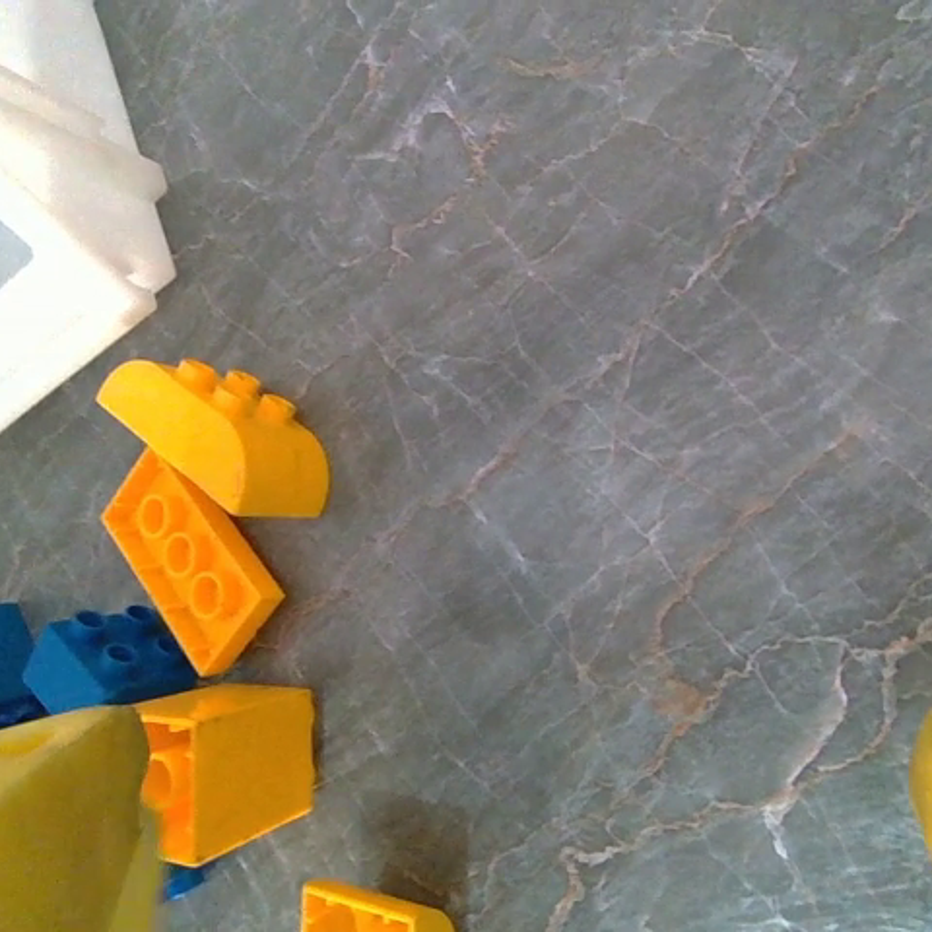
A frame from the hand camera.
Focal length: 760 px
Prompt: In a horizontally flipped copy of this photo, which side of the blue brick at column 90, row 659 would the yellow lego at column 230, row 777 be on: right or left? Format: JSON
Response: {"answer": "left"}

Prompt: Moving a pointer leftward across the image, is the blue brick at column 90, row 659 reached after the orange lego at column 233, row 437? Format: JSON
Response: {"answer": "yes"}

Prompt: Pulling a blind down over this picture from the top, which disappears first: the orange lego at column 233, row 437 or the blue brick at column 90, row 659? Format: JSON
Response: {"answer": "the orange lego"}

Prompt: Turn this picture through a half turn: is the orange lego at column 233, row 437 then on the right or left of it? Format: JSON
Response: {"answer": "right"}

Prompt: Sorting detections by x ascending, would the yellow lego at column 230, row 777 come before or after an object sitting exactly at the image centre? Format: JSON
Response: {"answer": "before"}

